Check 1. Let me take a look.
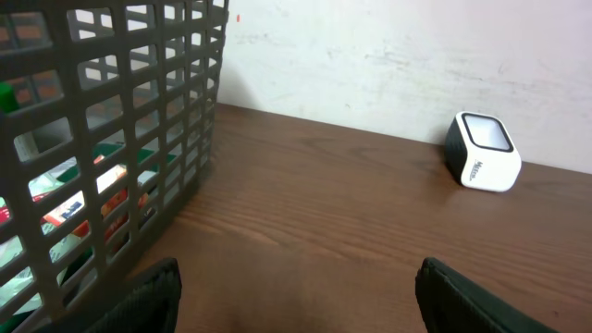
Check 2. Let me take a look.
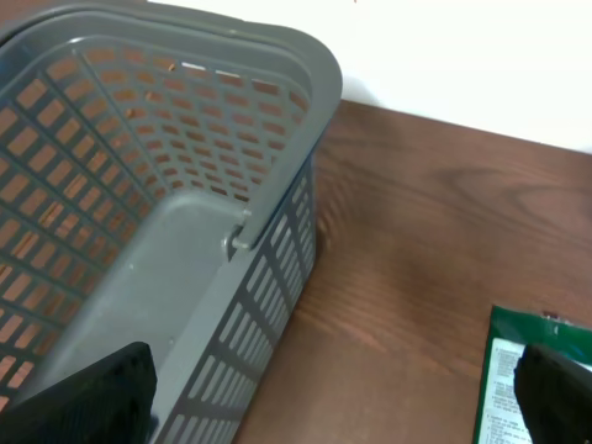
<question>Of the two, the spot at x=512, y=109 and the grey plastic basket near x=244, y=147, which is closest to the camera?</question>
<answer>grey plastic basket near x=244, y=147</answer>
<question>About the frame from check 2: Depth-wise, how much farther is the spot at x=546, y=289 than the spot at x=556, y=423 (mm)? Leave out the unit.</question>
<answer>366</answer>
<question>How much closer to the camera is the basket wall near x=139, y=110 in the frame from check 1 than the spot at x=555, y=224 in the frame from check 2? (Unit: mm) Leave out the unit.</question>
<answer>275</answer>
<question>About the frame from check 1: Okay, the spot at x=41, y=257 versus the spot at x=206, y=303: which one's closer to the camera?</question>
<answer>spot at x=41, y=257</answer>
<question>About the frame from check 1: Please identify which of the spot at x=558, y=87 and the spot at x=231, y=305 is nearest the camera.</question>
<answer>spot at x=231, y=305</answer>
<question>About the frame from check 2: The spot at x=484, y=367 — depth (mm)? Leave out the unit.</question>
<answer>411</answer>
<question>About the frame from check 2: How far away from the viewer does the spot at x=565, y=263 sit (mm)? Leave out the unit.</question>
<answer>453</answer>
